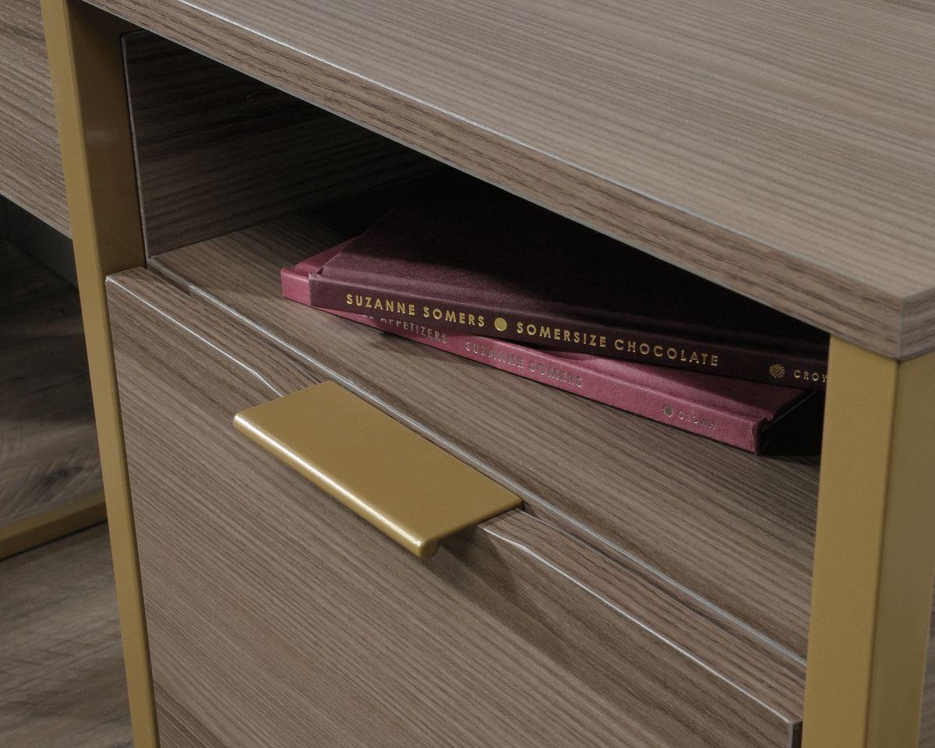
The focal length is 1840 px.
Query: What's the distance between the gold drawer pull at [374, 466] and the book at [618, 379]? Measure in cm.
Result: around 9.1 cm
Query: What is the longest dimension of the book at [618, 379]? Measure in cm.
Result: around 18.9 cm
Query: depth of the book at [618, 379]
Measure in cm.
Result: around 64.0 cm
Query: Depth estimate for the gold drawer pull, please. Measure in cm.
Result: around 61.8 cm
